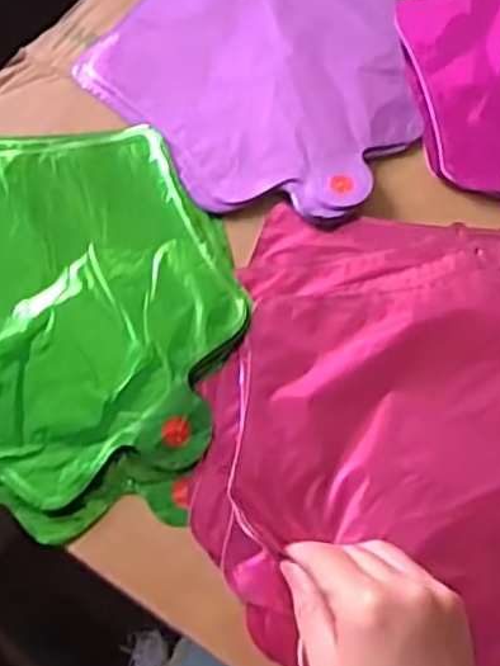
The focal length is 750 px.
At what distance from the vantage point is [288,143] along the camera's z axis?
506mm

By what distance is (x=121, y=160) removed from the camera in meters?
0.504

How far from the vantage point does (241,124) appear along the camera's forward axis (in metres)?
0.516

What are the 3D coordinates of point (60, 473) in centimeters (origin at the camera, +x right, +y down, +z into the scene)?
(-10.7, 7.8, 44.2)

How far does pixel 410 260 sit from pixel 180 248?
15.0cm

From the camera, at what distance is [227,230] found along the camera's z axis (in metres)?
0.493

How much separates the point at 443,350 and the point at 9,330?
265 millimetres

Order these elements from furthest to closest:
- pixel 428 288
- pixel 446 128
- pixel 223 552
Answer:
pixel 446 128
pixel 428 288
pixel 223 552

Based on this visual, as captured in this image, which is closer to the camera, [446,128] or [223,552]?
[223,552]

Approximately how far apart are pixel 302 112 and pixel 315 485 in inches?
9.91

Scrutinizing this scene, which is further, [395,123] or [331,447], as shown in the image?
[395,123]

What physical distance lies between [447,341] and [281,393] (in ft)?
0.351

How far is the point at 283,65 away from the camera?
533 millimetres

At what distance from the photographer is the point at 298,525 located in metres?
0.436

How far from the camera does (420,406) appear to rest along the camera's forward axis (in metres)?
0.454

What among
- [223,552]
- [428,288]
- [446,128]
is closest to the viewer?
[223,552]

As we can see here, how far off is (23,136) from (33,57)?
0.067 metres

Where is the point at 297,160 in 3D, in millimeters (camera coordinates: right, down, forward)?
(32, -118, 501)

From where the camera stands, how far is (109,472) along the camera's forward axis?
45.2 cm

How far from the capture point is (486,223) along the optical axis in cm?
50.4

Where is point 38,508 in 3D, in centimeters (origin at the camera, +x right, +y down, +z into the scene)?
(-11.9, 9.7, 44.3)

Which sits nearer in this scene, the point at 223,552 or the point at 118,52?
the point at 223,552

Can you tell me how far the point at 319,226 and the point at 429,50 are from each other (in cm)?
17.9
